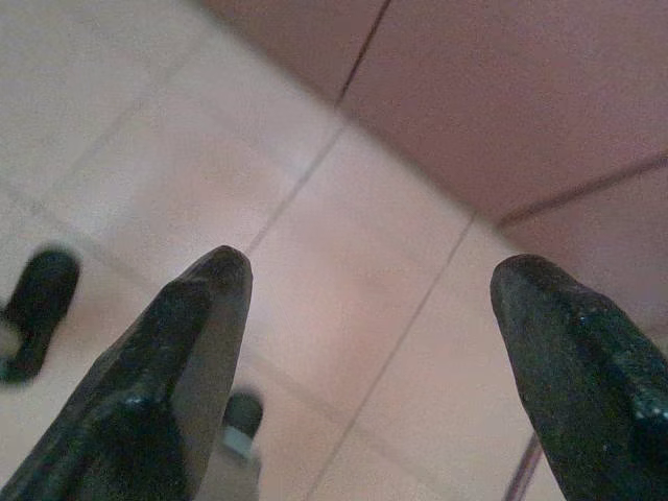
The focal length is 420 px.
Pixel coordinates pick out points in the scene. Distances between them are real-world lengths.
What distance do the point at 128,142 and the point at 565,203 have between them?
67.8 centimetres

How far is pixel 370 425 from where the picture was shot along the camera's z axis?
691 millimetres

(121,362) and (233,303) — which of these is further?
(233,303)

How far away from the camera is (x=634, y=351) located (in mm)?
61

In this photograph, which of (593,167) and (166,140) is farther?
(166,140)

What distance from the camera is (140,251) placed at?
65.0cm

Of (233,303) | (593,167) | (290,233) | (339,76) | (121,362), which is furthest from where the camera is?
(290,233)

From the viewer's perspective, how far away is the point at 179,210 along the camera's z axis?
67.8 centimetres

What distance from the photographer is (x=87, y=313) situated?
0.61 meters

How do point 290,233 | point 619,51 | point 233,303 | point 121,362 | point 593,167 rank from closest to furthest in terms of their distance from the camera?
point 121,362
point 233,303
point 619,51
point 593,167
point 290,233

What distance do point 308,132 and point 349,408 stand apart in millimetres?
486

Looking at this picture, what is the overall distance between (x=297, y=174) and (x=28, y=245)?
42.6 centimetres

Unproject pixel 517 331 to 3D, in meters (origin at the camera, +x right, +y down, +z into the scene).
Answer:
(0.039, 0.019, 0.089)

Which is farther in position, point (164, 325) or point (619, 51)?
point (619, 51)

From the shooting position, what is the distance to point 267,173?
0.73 m

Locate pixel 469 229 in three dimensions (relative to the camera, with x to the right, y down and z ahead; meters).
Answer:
(0.262, -0.029, 0.803)

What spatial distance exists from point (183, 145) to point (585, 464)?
72.8 cm

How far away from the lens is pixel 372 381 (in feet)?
2.31

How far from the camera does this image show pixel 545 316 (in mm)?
76

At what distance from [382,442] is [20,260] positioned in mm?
623

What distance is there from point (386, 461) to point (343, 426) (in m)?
0.10

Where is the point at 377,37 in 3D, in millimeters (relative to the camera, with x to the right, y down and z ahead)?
(57, -267, 537)

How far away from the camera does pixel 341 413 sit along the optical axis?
2.230 ft
